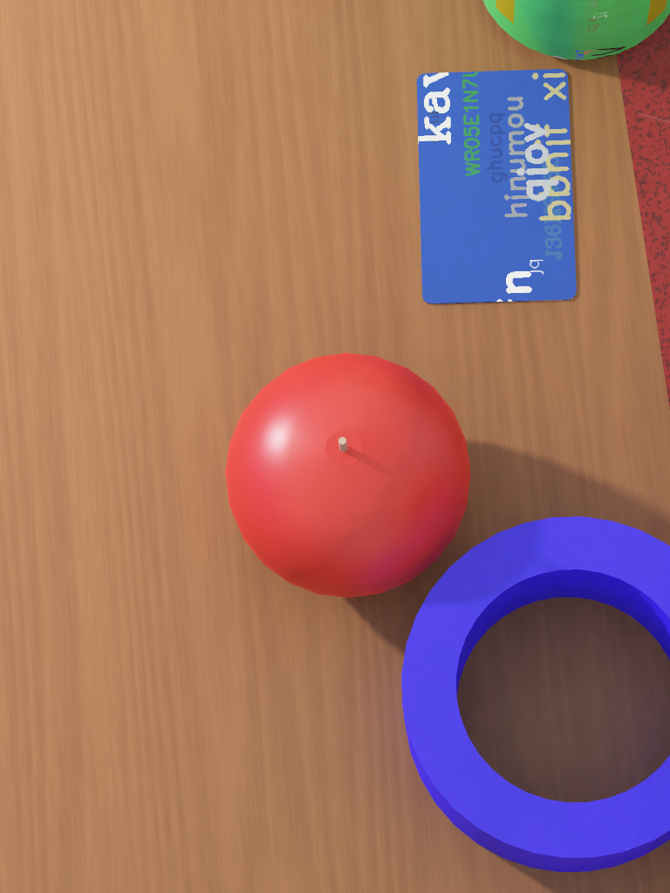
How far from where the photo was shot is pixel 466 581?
938 mm

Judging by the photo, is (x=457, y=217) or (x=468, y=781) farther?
(x=457, y=217)

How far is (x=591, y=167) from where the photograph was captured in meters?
1.020

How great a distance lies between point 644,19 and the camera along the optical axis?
1.004m

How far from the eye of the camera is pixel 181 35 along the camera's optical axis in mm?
1039

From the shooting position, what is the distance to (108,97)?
1.035 m

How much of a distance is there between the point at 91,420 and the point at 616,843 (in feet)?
0.783

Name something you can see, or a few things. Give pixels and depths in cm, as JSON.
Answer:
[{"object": "card", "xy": [495, 187], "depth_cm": 101.9}]

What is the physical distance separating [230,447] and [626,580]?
137 mm

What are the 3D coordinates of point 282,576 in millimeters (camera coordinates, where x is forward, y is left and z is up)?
(952, 17, -43)

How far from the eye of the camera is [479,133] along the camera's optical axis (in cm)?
102.4

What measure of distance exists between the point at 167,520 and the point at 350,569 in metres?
0.091

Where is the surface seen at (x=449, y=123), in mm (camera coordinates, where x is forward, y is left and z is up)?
(1026, -41, 115)

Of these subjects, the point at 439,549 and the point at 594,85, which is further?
the point at 594,85

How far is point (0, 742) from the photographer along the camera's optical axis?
98.0 centimetres

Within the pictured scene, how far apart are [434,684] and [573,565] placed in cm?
6.0

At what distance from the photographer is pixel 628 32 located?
3.306 ft
